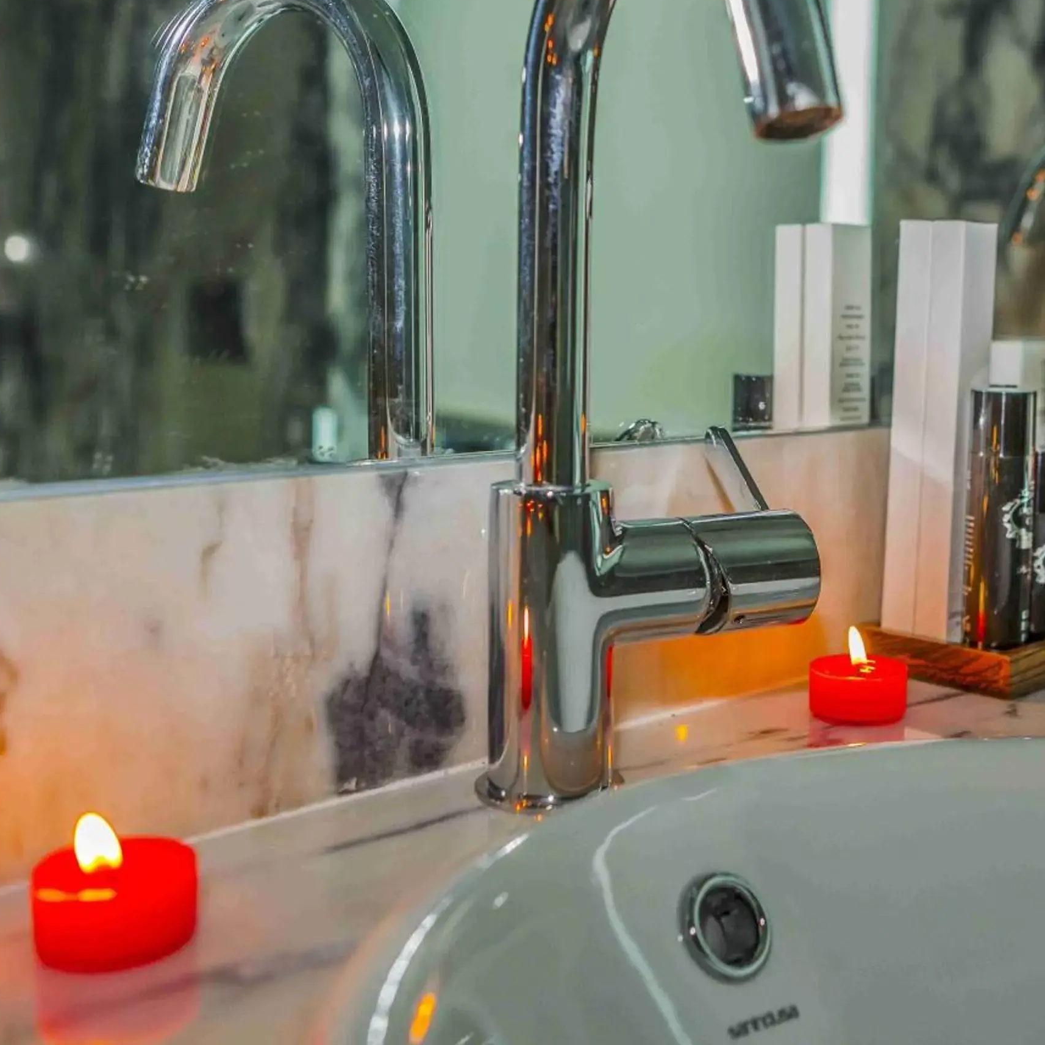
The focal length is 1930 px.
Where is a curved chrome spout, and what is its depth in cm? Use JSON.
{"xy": [551, 493], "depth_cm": 52.5}
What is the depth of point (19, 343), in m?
0.533
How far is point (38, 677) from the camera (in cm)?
50.4
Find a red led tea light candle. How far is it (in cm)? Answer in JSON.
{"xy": [112, 899], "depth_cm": 46.4}
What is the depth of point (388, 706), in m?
0.570
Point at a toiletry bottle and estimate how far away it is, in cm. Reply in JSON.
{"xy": [997, 519], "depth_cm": 67.2}
